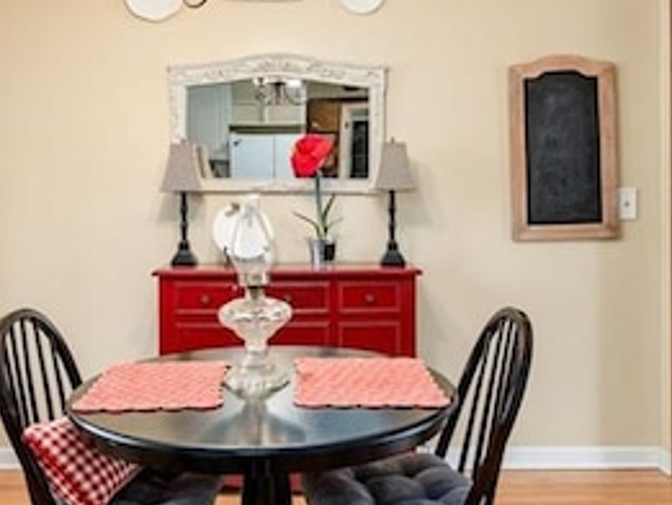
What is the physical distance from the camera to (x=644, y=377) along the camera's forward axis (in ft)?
12.7

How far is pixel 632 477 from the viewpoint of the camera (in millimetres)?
3741

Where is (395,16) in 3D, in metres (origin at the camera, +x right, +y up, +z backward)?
(0.25, 1.04, -3.70)

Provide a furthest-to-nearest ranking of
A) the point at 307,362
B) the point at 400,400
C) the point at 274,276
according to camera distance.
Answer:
the point at 274,276
the point at 307,362
the point at 400,400

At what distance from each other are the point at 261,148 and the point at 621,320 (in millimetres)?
1763

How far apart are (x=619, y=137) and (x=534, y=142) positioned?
0.37 meters

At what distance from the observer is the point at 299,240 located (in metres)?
3.71

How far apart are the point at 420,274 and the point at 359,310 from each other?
1.08ft

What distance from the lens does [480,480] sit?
1.84 meters

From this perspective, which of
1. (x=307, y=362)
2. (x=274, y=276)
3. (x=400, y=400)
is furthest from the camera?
(x=274, y=276)

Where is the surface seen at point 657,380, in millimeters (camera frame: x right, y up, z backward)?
(1401, -552, -3880)

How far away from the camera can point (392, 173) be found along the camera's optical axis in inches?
140

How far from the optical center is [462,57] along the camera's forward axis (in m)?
3.74

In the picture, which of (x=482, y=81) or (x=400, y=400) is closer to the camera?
(x=400, y=400)

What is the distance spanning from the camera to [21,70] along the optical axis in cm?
360

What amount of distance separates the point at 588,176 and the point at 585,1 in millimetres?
771

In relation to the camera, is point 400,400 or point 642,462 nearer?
point 400,400

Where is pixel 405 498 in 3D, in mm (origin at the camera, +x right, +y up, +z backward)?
(153, -563, -1995)

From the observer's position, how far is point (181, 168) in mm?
3498

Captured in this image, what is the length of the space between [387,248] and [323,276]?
431 mm

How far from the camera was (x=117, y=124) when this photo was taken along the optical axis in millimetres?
3640

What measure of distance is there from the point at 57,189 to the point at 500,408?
7.96ft

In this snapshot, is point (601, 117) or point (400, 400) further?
point (601, 117)
